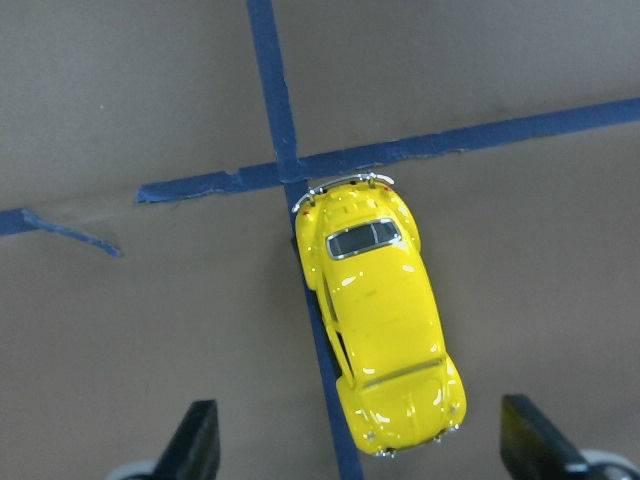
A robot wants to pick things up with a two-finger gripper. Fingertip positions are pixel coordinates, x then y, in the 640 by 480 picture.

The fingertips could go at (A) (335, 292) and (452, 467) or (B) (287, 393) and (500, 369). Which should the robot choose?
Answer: B

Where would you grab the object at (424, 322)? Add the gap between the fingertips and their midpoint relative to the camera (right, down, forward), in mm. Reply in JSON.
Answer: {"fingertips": [[296, 327], [445, 283]], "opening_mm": 63, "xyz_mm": [20, 27, 189]}

